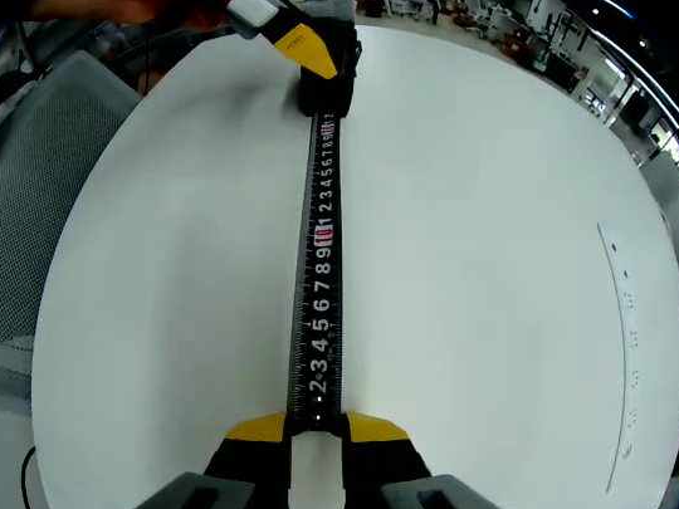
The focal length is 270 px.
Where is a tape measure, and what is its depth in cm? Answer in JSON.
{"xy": [313, 392], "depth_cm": 11.5}
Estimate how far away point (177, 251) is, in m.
0.161
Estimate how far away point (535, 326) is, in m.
0.142
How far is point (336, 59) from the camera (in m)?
0.146
